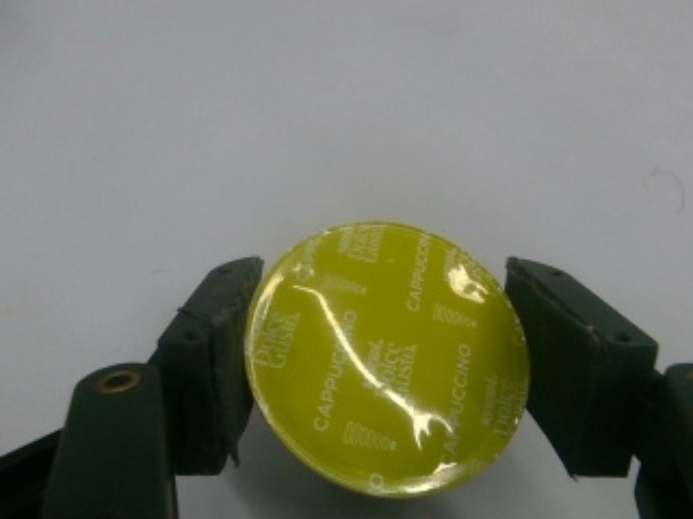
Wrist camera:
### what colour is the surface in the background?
it's a pale greyish white.

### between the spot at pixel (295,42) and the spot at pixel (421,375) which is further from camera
spot at pixel (295,42)

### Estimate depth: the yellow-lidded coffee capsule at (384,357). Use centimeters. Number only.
7.1

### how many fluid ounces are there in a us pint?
there are 16 us fluid ounces in a us pint.

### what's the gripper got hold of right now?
a coffee capsule

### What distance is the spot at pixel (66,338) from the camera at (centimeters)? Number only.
11.7

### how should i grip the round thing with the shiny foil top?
gently by the rim, without piercing the foil

